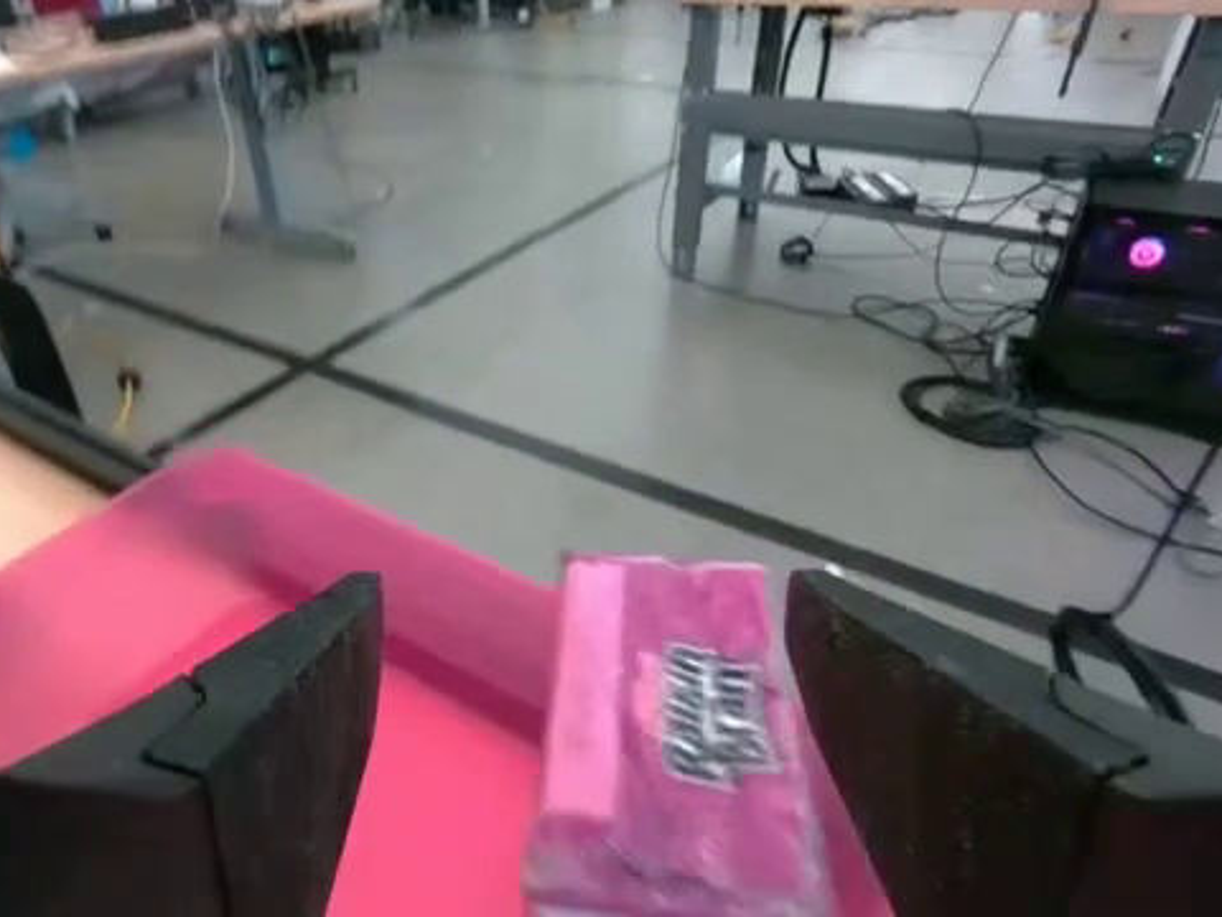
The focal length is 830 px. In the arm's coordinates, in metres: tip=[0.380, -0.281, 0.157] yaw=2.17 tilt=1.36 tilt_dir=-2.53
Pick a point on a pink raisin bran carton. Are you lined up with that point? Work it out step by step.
Pink raisin bran carton: pixel (673, 727)
Where the gripper would land, going straight down: (584, 744)
Offset right in the image ≈ 0.014 m
Offset up in the image ≈ 0.004 m
Image right, in the arm's axes = (cos(yaw), sin(yaw)) = (cos(2.17), sin(2.17)) = (-0.564, 0.826)
Image up, in the arm's axes = (-sin(yaw), cos(yaw)) = (-0.826, -0.564)
Move = offset right × image right + offset up × image up = 0.014 × (-0.564, 0.826) + 0.004 × (-0.826, -0.564) = (-0.011, 0.009) m
Target = tip + move = (0.380, -0.281) + (-0.011, 0.009) = (0.369, -0.272) m
Distance to move = √((-0.011)² + 0.009²) = 0.014 m
Lined up (within 0.02 m)? 0.014 < 0.02, so yes
